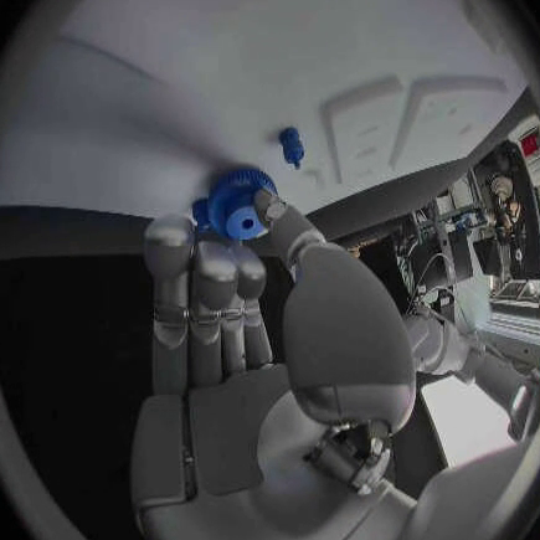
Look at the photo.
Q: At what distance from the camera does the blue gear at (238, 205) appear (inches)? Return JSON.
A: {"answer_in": 4.7}
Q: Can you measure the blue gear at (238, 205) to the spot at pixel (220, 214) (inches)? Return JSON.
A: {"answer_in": 0.8}
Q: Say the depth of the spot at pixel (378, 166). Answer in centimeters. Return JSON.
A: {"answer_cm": 14.7}
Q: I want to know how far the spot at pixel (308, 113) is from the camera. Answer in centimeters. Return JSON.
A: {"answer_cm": 8.2}
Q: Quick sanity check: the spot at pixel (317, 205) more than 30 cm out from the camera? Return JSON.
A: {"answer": false}
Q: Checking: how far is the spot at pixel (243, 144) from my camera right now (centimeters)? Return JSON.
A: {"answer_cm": 9.6}
